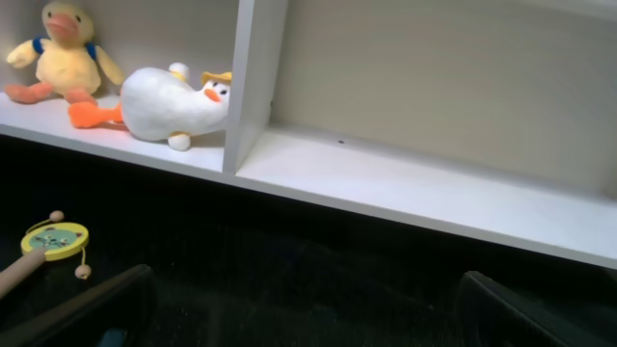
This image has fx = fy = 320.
In image coordinates where y increases downward, which object has the smaller y value: the plush duck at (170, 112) or the rattle?
the plush duck
Wiping the photo from its left edge toward its right edge, which gets reached sooner, the rattle or the plush duck?
the rattle
As a diptych made by cutting this image in two, which panel omits the plush duck, right or left?
right
If the photo is rotated 90 degrees clockwise, which ends up farther left: the rattle or the plush duck?
the rattle
